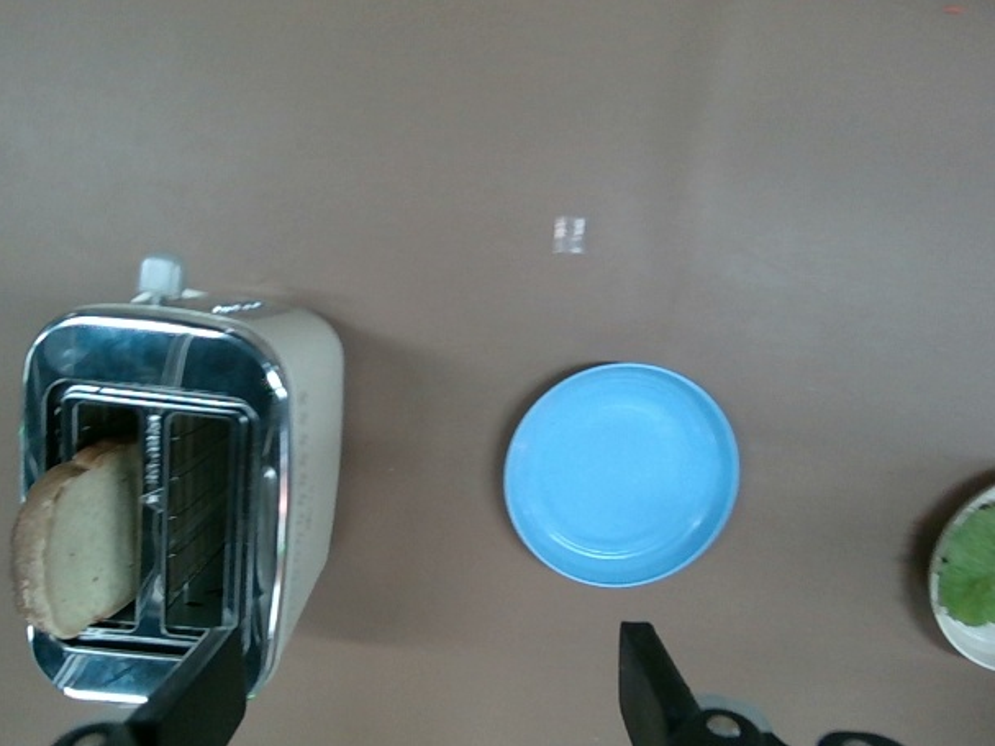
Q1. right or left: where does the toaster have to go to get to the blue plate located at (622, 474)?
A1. right

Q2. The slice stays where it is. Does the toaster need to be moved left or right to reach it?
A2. left

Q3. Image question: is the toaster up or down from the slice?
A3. up

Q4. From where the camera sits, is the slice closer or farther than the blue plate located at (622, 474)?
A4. closer

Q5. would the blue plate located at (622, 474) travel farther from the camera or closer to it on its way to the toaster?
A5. closer

